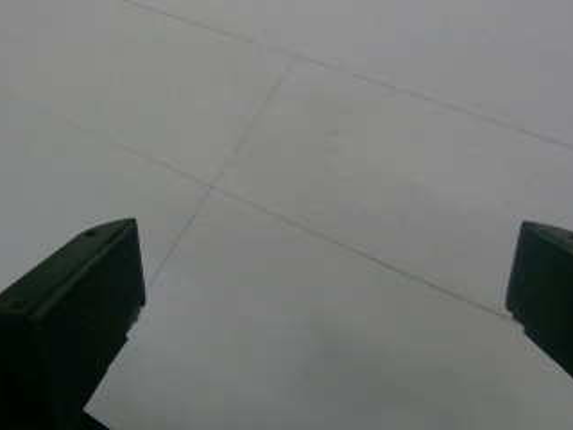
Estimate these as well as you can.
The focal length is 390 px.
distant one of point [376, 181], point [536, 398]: Point [376, 181].
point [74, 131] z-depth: 213 millimetres.
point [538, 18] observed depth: 222 millimetres.
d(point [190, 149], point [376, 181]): 96 millimetres.
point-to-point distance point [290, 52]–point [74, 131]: 129 millimetres.
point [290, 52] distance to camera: 224 millimetres.
